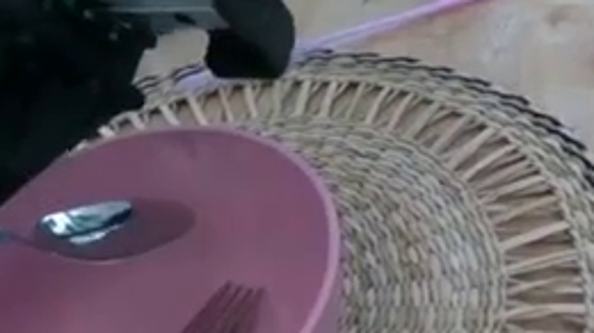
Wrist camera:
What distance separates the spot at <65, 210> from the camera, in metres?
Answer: Depth: 0.312m.
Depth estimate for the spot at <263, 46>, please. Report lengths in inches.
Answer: 8.8in or so.
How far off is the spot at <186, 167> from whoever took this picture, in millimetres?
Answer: Maybe 316mm.
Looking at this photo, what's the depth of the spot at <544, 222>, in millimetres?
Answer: The depth is 326mm.
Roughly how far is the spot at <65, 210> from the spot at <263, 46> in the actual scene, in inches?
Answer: I get 5.1in.
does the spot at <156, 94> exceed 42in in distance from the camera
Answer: No
